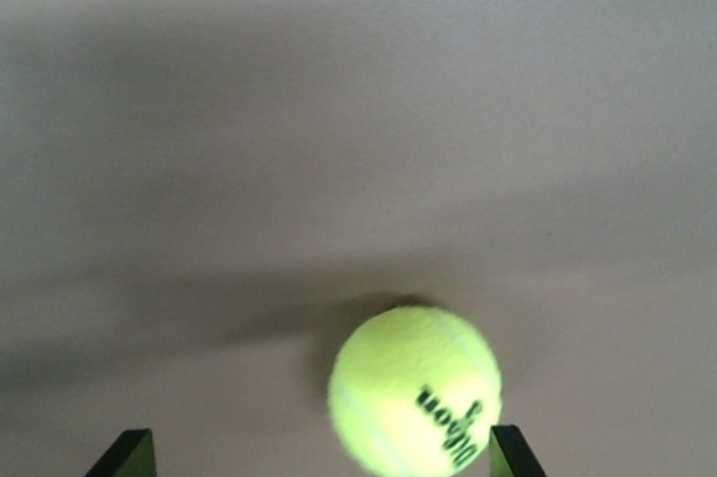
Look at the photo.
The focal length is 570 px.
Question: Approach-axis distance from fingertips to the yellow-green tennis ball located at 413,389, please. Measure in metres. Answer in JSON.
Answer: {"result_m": 0.036}

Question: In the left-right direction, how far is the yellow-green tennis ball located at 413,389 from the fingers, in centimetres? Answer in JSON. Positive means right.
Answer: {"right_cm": 3.0}

